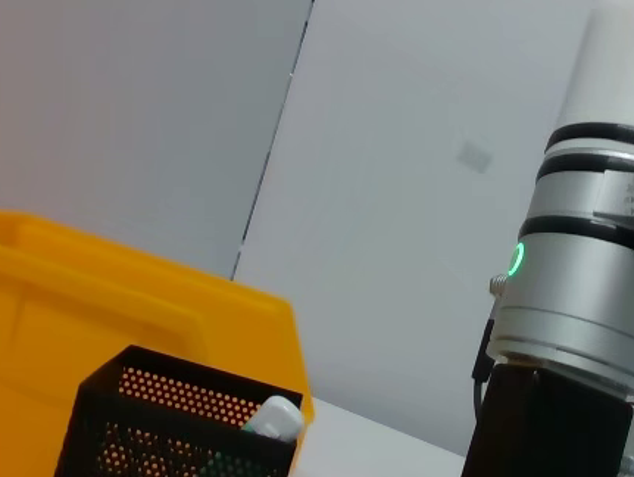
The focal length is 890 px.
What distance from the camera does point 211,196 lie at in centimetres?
83.5

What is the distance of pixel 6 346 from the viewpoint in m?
0.43

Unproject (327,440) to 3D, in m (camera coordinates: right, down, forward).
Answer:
(0.008, 0.159, 0.701)

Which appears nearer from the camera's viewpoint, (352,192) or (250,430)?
(250,430)

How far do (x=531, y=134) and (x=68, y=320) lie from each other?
54.3 cm

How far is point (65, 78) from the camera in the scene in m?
0.62

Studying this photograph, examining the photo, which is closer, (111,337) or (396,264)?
(111,337)

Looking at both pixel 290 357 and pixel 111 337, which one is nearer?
pixel 111 337

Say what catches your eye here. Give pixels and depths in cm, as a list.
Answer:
- yellow trash can [25, 357]: 42.8 cm

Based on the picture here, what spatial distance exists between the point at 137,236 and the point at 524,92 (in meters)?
0.38

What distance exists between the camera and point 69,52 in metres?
0.62

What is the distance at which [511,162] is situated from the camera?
84.6 centimetres

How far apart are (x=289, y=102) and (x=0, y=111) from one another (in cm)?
36.8

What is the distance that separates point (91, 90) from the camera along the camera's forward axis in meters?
0.65

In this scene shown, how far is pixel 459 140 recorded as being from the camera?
859 millimetres

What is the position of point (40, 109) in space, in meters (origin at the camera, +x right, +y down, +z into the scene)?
(-0.182, -0.085, 0.611)

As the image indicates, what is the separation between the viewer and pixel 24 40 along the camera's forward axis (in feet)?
1.91

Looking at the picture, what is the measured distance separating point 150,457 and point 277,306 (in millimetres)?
250
